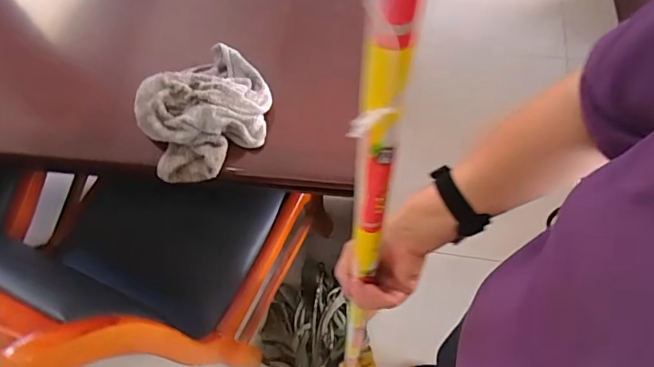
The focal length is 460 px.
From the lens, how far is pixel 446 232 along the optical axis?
46.2cm

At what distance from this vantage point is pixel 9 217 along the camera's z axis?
980 mm

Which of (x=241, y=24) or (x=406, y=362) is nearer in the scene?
(x=241, y=24)

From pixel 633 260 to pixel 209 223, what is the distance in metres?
0.96

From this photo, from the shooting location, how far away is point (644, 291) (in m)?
0.20

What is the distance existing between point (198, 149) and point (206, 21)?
1.144 feet

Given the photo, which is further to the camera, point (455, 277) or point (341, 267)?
point (455, 277)

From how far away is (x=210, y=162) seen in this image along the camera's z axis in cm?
64.3

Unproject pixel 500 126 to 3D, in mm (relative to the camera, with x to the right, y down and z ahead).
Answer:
(166, -55, 437)

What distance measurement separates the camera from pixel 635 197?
0.22 m

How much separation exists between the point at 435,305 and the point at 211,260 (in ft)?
1.95

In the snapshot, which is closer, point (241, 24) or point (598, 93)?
point (598, 93)

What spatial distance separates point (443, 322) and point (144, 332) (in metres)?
0.85

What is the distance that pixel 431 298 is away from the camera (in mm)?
1228

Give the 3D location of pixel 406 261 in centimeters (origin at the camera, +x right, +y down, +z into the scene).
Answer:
(8.3, 8.2, 48.4)

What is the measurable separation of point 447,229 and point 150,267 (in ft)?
2.61

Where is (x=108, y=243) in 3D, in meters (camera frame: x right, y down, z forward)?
(-0.471, 0.128, 1.009)

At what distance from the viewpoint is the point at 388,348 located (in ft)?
4.13

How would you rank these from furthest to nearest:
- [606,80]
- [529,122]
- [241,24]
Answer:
[241,24] → [529,122] → [606,80]

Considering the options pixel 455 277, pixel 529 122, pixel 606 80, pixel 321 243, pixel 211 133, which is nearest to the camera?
pixel 606 80

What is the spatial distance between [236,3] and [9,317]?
2.037 ft

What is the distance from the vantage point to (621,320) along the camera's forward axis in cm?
20.9

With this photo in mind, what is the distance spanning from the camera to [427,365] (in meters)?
1.24
